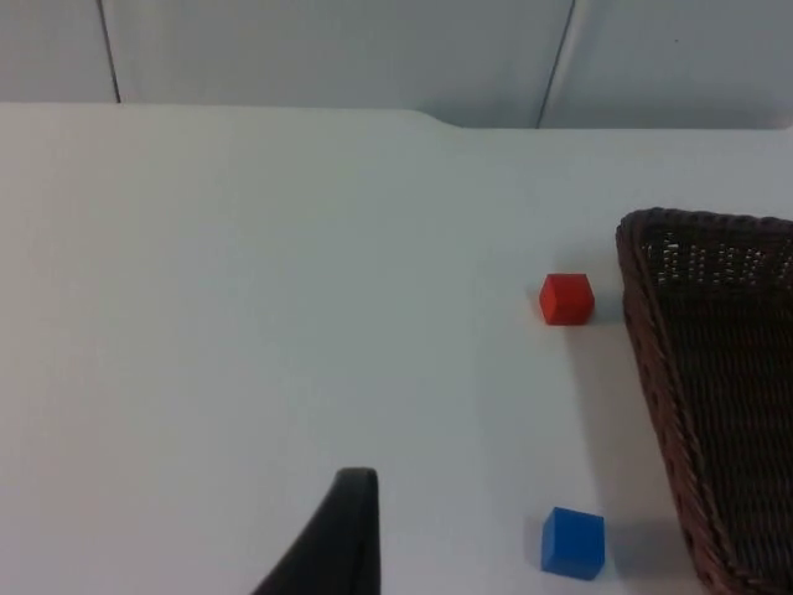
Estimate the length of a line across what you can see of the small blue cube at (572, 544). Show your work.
True span ~ 3.7 cm
Endpoints: (541, 537), (604, 551)
Span in the image = sqrt((604 - 541)**2 + (551 - 537)**2) = 65 px
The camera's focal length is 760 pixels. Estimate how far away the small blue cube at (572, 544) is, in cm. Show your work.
Depth = focal length * true span / span in the image = 760 * 3.7 / 65 = 43.3 cm
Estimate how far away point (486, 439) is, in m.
0.49
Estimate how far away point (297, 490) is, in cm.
45.3
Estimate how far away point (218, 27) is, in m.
0.63
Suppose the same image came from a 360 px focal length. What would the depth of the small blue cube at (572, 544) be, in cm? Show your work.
Depth = focal length * true span / span in the image = 360 * 3.7 / 65 = 20.5 cm
